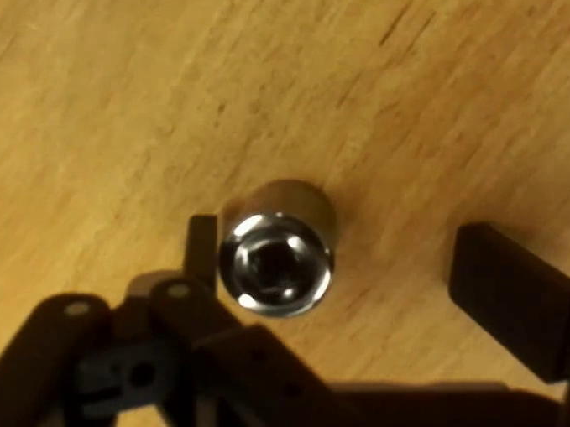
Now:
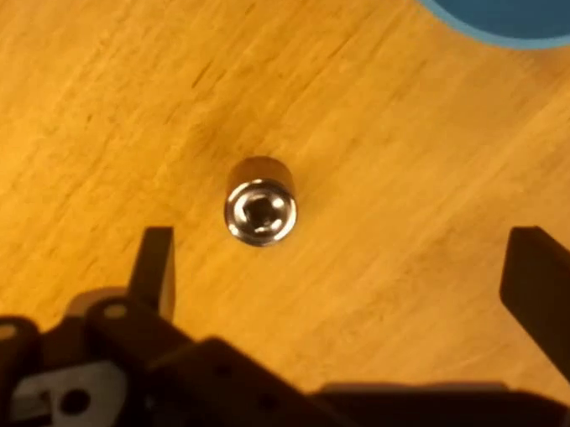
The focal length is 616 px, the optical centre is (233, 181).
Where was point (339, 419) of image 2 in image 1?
on the gripper
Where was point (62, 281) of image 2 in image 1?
hidden
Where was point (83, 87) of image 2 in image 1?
[211, 62]
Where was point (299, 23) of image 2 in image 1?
out of view
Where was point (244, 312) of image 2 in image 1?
hidden
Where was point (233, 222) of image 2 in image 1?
moved
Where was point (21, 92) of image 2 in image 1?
[123, 78]
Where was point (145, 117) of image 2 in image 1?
[306, 100]
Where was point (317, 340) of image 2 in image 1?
out of view
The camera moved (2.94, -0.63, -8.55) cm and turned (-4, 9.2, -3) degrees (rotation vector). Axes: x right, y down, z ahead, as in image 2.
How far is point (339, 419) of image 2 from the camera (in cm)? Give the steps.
Match in image 1: it moves with the camera, so can't triangulate
Estimated depth ~ 7.8 cm
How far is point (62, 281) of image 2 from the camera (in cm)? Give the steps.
Match in image 1: hidden, so can't triangulate
Estimated depth ~ 27.0 cm
